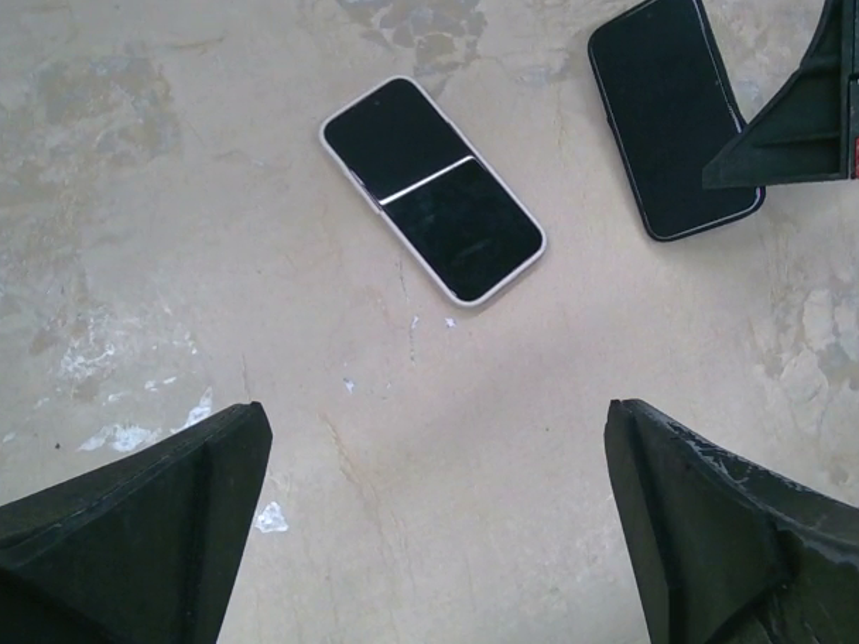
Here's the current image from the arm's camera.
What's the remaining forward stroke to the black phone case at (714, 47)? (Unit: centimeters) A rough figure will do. 29 cm.
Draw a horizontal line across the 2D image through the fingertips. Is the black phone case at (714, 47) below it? No.
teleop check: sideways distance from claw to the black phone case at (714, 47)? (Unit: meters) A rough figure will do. 0.16 m right.
